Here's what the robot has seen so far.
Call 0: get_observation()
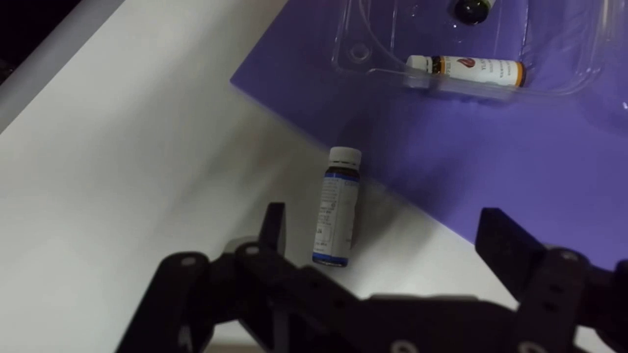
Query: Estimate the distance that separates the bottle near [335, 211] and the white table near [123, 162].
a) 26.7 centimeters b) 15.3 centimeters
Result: b
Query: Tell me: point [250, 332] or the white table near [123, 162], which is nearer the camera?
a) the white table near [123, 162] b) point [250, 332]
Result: b
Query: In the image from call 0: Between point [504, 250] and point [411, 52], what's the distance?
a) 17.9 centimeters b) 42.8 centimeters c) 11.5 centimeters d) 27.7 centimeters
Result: a
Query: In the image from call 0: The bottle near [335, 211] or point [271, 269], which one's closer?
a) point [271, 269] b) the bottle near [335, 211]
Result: a
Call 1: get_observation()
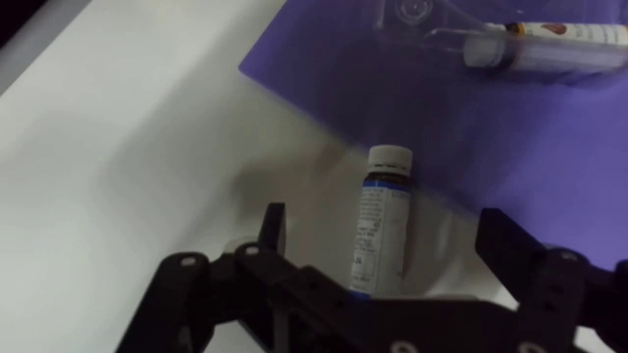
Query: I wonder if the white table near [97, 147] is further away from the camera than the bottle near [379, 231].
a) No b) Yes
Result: b
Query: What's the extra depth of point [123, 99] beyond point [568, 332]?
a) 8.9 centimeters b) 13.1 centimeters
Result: b
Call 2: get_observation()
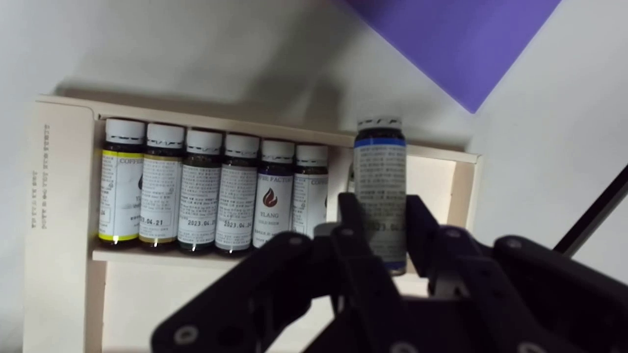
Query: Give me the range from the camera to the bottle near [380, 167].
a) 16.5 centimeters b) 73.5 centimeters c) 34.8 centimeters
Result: a
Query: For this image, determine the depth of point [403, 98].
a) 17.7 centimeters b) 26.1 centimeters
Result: b
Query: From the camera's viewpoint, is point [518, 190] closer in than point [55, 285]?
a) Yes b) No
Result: b
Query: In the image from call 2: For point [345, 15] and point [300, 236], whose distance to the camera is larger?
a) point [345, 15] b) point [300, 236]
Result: a
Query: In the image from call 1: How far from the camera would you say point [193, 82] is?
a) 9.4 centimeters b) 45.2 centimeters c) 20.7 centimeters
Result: c
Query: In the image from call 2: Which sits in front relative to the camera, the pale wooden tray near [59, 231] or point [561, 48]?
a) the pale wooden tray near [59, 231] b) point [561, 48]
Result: a
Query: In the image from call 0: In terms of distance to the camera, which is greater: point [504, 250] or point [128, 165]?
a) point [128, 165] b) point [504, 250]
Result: a
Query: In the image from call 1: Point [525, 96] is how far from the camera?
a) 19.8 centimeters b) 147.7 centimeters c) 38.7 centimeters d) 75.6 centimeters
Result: a
